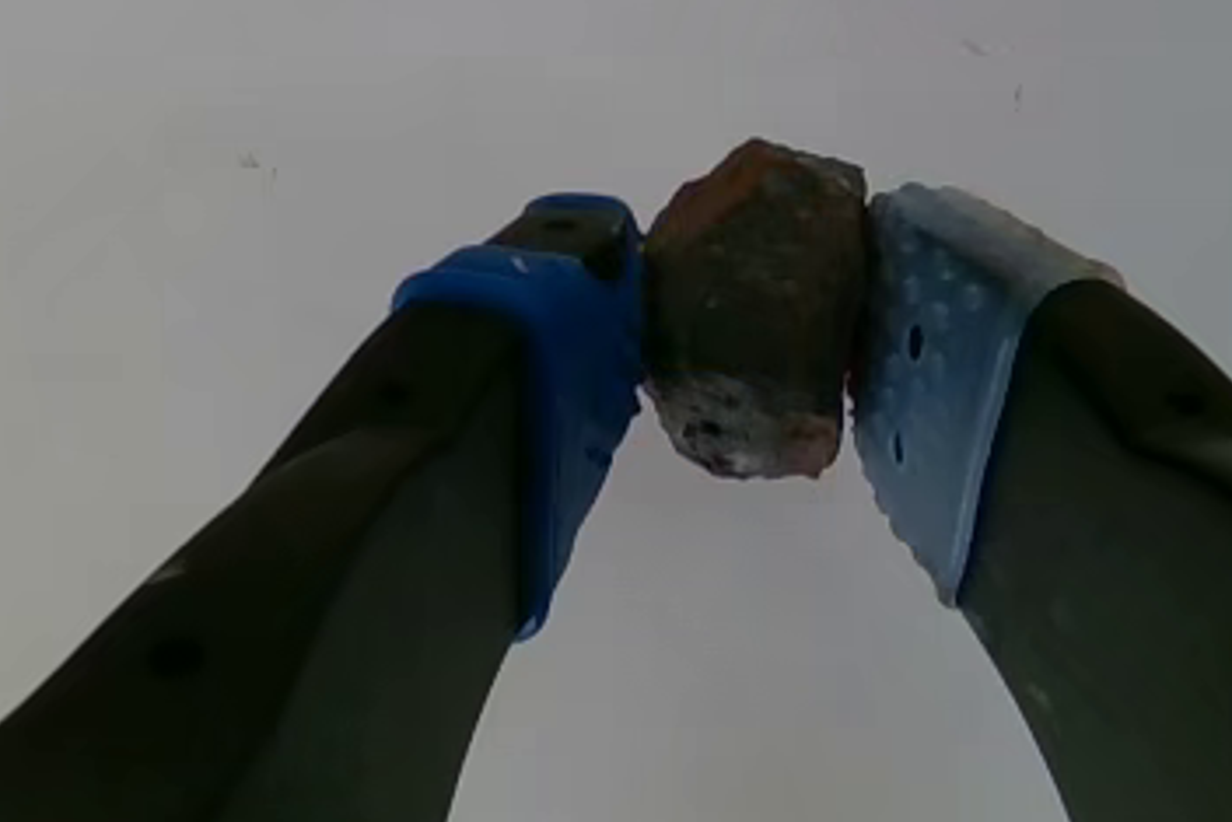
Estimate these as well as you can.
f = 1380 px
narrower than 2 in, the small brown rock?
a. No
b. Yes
b. Yes
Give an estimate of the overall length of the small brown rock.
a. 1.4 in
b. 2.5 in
a. 1.4 in
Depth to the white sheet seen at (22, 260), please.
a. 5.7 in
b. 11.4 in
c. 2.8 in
a. 5.7 in
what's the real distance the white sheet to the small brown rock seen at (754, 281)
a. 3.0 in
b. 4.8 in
a. 3.0 in
